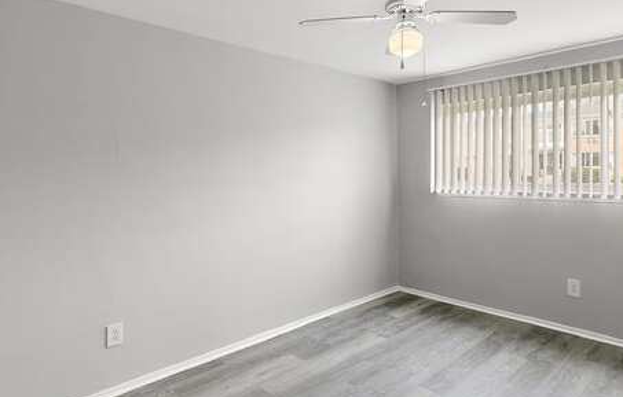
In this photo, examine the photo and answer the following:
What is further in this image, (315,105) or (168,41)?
(315,105)

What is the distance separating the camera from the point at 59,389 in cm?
233

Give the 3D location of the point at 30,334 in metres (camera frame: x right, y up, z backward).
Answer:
(-1.47, -0.71, -2.21)

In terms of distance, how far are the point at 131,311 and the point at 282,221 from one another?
1330 millimetres

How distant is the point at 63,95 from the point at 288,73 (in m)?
1.74

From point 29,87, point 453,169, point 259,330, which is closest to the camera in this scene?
point 29,87

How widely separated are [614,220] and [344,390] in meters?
2.36

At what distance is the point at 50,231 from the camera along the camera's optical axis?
2.25m

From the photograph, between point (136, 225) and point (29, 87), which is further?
point (136, 225)

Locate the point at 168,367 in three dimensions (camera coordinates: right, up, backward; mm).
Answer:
(-934, -1094, -2798)

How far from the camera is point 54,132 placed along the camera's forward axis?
2.25 meters

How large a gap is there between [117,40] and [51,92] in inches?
20.0

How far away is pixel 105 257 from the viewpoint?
97.2 inches

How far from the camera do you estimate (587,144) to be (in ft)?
11.0

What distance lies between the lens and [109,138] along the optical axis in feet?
8.05

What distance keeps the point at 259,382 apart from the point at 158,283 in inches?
34.9

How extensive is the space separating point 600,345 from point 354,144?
2.49 metres

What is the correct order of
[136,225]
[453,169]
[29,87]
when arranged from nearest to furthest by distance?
[29,87] < [136,225] < [453,169]

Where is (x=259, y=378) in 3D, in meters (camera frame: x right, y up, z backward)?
(-0.34, -1.14, -2.76)

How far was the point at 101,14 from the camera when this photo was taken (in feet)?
7.84

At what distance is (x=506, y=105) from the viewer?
376 cm

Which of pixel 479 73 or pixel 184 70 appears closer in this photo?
pixel 184 70

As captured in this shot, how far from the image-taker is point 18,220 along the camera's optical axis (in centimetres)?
214
